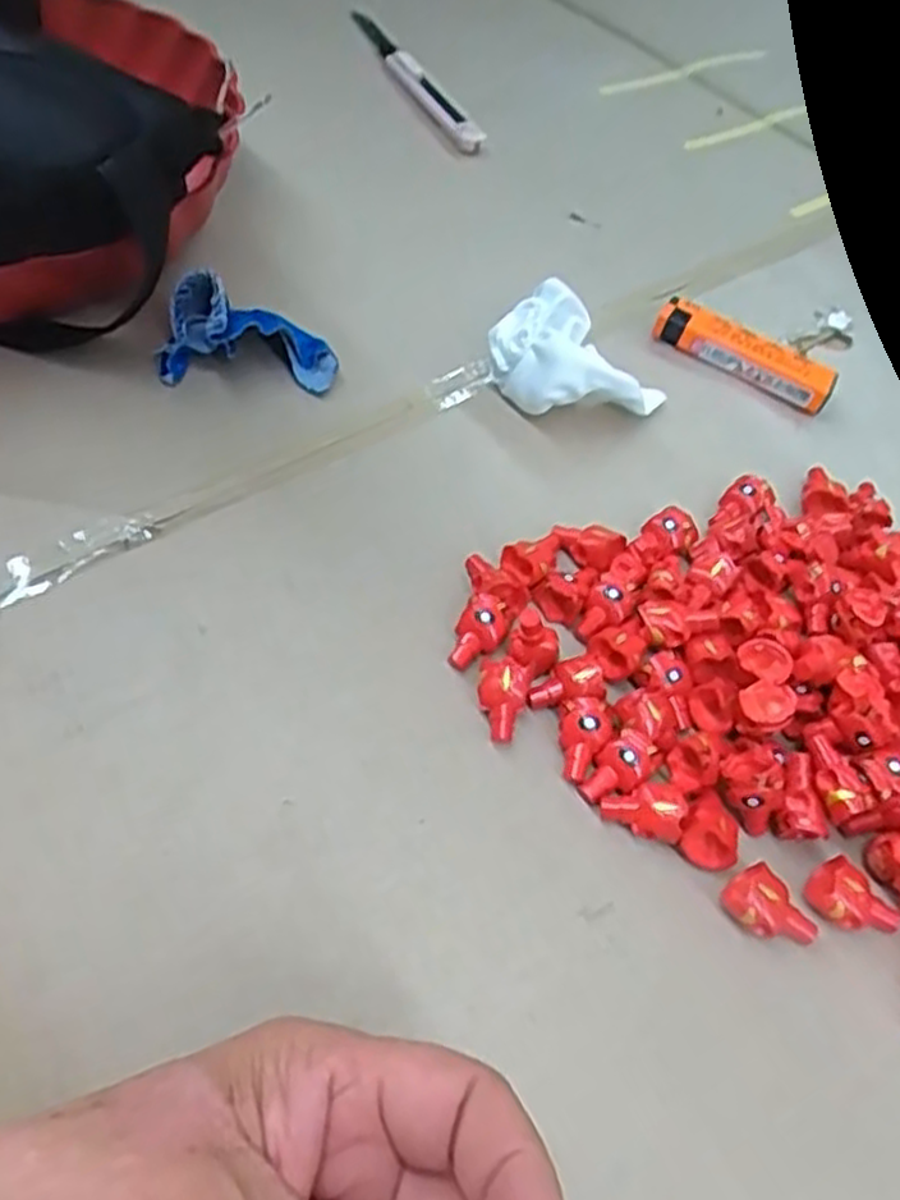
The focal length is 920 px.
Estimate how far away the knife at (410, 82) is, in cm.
53.9
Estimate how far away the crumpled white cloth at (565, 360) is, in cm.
37.3
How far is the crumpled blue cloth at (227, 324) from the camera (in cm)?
36.8
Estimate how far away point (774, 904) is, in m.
0.256
